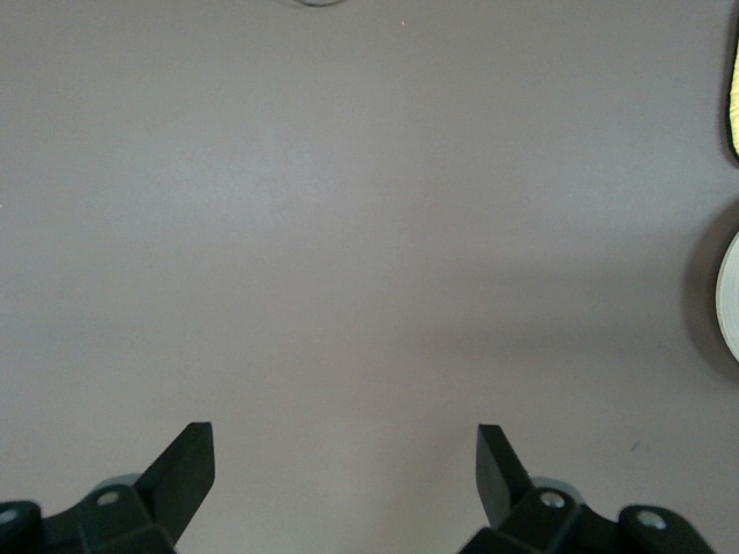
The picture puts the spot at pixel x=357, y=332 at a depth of 25.5 inches.
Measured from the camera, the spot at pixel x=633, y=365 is 25.2 inches away.
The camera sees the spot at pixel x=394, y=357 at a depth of 25.6 inches.
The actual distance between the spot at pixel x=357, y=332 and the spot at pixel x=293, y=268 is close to 5.1 inches.
